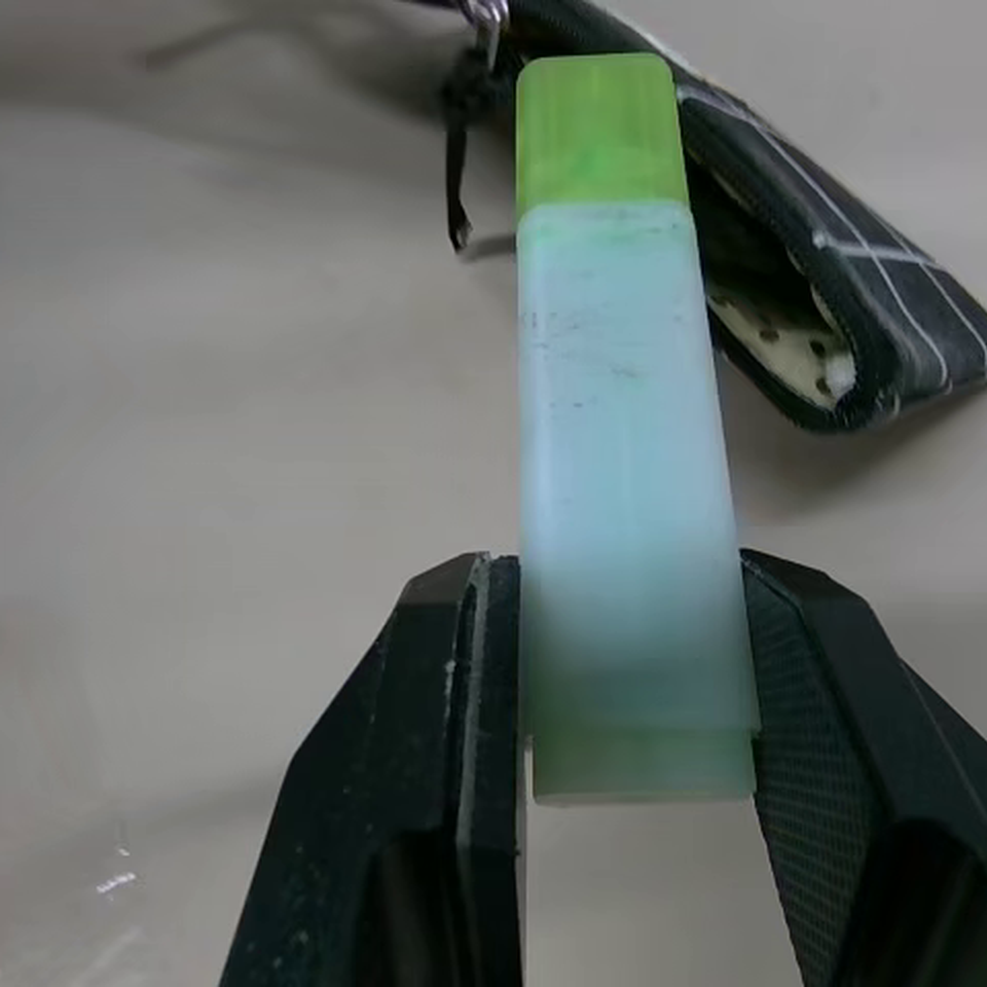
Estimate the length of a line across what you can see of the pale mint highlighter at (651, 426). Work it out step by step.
True size ≈ 2.3 cm
Endpoints: (524, 438), (720, 421)
Apparent size = √((720 − 524)² + (438 − 421)²) = 197 px
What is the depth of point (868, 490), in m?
0.21
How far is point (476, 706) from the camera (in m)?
0.07
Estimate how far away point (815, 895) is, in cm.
6.8
